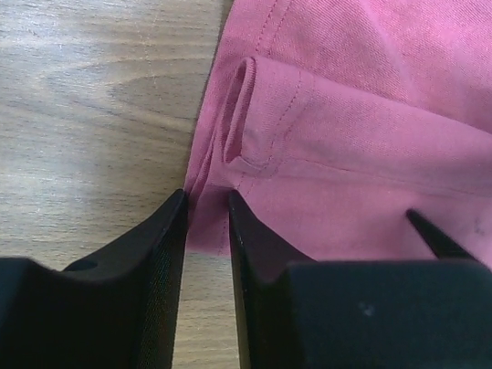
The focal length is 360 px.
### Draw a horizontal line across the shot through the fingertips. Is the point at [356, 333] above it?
No.

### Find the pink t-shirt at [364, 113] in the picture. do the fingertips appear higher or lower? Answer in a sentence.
In the picture, the fingertips appear lower than the pink t-shirt at [364, 113].

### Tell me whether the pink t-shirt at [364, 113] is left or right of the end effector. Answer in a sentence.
To reach the pink t-shirt at [364, 113], the hand has to go right.

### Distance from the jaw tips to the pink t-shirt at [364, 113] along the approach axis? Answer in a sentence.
In the pointing direction, the distance still to close between the jaws and the pink t-shirt at [364, 113] is 2.8 cm.

